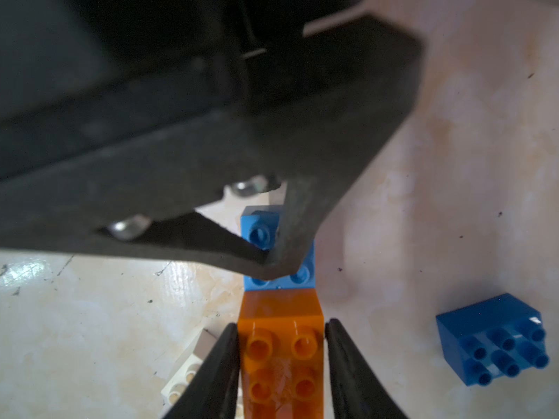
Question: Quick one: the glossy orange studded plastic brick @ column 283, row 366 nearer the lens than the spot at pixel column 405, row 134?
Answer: yes

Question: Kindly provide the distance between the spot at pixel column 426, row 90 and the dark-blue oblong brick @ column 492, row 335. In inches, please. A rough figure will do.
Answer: 5 in

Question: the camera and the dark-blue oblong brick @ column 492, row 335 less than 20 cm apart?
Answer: yes

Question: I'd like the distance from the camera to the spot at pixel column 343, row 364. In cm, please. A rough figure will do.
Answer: 7 cm

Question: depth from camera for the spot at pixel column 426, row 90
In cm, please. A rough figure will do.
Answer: 13 cm

